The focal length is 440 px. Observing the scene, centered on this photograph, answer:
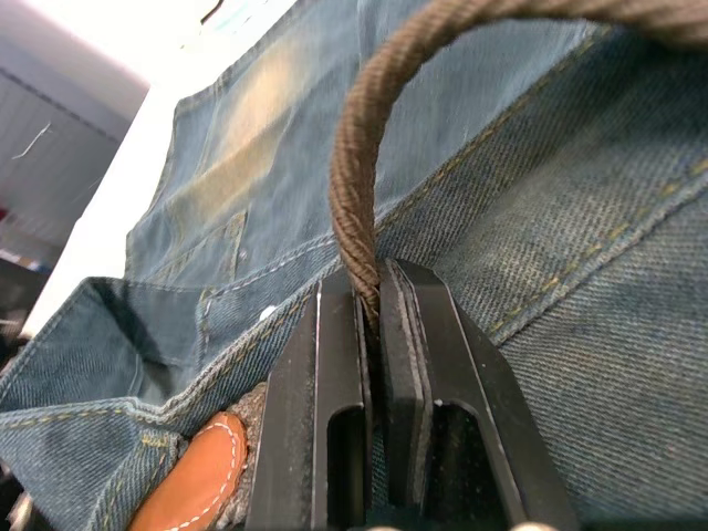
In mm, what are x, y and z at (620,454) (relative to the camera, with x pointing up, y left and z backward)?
(-31, -43, -68)

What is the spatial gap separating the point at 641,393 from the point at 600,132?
0.05 meters

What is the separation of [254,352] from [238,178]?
191 mm

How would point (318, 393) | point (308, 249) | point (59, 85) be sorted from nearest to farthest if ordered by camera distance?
point (318, 393) → point (308, 249) → point (59, 85)

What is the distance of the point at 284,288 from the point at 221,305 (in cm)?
4.3

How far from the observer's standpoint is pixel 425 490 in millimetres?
65

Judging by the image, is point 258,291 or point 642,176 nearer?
point 642,176

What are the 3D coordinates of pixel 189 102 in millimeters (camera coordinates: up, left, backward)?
(172, 174, -462)

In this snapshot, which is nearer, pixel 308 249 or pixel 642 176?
pixel 642 176

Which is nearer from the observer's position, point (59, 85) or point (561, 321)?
point (561, 321)

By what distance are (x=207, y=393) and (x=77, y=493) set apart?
0.05m

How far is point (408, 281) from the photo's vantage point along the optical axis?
0.08 meters

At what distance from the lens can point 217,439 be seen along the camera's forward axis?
0.342 feet

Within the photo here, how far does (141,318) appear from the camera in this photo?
0.21 meters

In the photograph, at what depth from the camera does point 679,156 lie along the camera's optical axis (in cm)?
7.6

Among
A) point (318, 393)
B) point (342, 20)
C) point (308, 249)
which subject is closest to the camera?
point (318, 393)

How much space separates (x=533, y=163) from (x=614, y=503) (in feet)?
0.22

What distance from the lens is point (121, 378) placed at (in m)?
0.20

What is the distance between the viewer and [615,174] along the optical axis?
0.272ft

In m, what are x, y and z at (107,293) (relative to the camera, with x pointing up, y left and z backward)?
(-0.015, 0.118, -0.209)

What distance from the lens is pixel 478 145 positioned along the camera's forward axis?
100 millimetres

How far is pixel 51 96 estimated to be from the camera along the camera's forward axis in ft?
2.71
